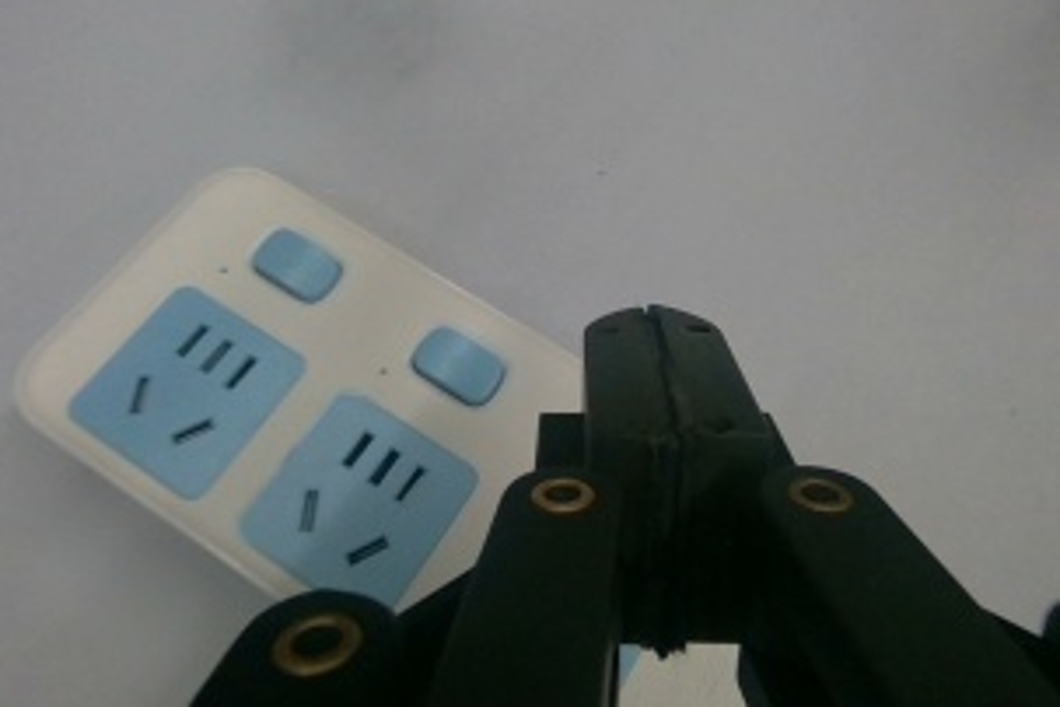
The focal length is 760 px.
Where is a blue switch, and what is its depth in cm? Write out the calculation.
Position in the image: (456, 365)
Opposite edges: (425, 343), (495, 389)
Span in the image = √((495 - 425)² + (389 - 343)²) = 84 px
Real span ≈ 1.8 cm
Depth = focal length · real span / span in the image = 760 · 1.8 / 84 = 16.3 cm
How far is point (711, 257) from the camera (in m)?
0.207
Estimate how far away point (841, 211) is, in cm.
21.6
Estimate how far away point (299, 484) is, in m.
0.147
